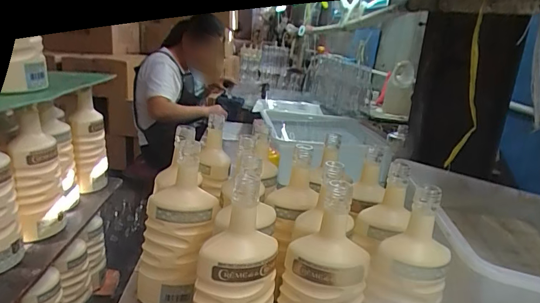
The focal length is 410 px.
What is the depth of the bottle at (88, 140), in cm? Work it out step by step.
Opposite edges: (82, 89), (95, 191)
Real size ≈ 21.6 cm
Size in pixels = √((95 - 82)² + (191 - 89)²) = 103 px
Depth = focal length · real size / size in pixels = 410 · 21.6 / 103 = 86.0 cm
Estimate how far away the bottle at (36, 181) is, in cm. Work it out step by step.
Opposite edges: (25, 106), (49, 237)
Real size ≈ 22.0 cm
Size in pixels = √((49 - 25)² + (237 - 106)²) = 133 px
Depth = focal length · real size / size in pixels = 410 · 22.0 / 133 = 67.8 cm
